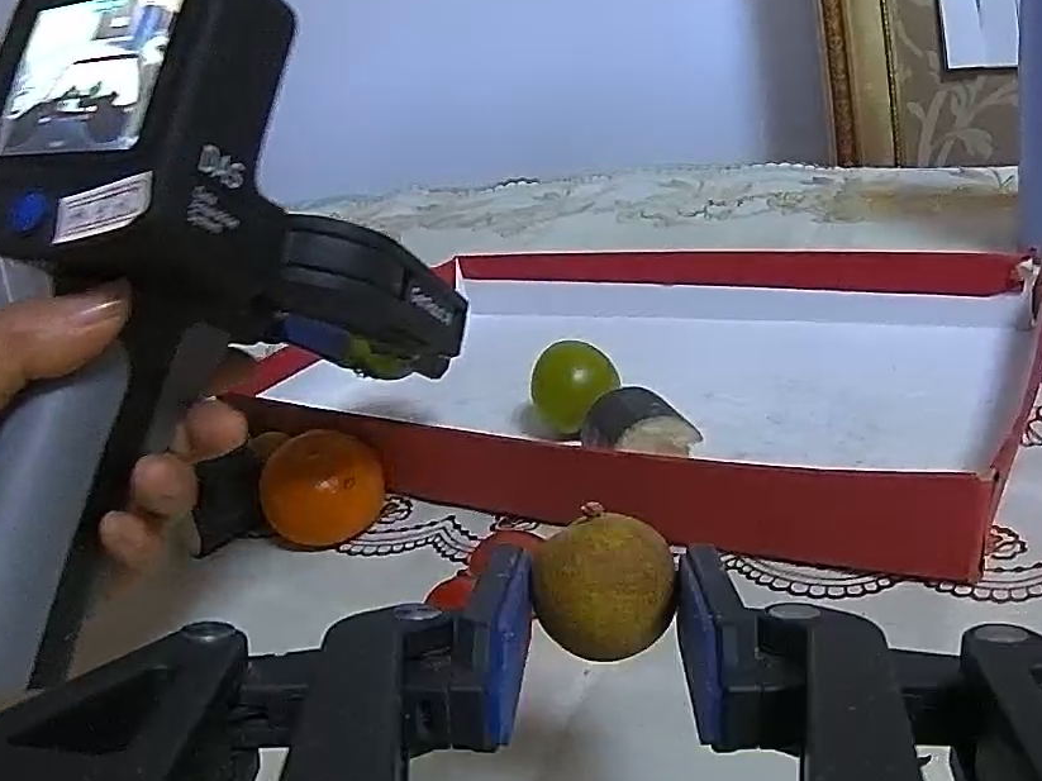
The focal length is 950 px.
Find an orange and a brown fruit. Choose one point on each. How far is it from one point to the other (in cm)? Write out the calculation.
Orange: at (320, 482), depth ~ 31.5 cm
Brown fruit: at (602, 574), depth ~ 13.0 cm
Offset in the image plane ~ 9.7 cm
Depth offset = 31.5 - 13.0 = 18.5 cm
Straight-line distance = sqrt(offset in the image plane**2 + depth offset**2) = sqrt(9.7**2 + 18.5**2) = 20.9 cm
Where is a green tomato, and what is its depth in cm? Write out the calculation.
Location: (574, 374)
Opposite edges: (540, 413), (598, 350)
Size in the image = sqrt((598 - 540)**2 + (413 - 350)**2) = 86 px
Actual size ~ 3.3 cm
Depth = focal length * actual size / size in the image = 950 * 3.3 / 86 = 36.5 cm
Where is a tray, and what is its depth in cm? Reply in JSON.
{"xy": [855, 391], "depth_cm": 36.9}
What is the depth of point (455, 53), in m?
1.145
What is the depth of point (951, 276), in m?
0.404
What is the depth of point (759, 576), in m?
0.270
